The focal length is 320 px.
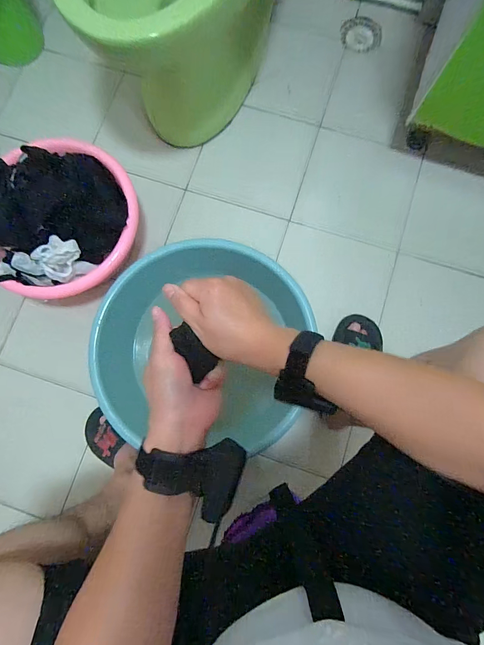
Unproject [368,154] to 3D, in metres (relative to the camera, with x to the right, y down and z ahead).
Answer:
(0.348, -0.464, 0.876)

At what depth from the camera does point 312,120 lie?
2.973 ft

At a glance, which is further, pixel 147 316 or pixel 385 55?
pixel 385 55

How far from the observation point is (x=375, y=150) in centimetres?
88.4

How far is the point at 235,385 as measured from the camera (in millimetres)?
625

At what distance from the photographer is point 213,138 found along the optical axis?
91.0 centimetres

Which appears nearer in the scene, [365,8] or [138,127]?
[138,127]

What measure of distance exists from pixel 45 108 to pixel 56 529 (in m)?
1.213

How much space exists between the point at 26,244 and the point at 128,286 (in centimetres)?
24.8

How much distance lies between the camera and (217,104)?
0.845 metres

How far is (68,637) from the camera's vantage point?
25.8 centimetres

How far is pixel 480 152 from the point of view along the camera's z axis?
0.858 metres

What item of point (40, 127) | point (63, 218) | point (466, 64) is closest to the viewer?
point (63, 218)

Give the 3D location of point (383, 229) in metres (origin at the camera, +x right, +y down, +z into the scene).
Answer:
(0.387, -0.255, 0.869)

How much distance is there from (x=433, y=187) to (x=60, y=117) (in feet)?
4.025

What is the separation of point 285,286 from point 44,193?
0.532 m

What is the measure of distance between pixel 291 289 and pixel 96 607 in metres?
0.534

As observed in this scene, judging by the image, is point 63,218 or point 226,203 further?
point 226,203

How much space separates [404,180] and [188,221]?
0.605 m

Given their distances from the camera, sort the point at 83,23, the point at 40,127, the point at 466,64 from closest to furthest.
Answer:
the point at 83,23
the point at 466,64
the point at 40,127

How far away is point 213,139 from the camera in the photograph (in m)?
0.910

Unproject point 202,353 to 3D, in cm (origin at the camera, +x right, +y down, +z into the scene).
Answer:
(-4.2, 3.3, 33.7)

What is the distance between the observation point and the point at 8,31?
2.935 ft
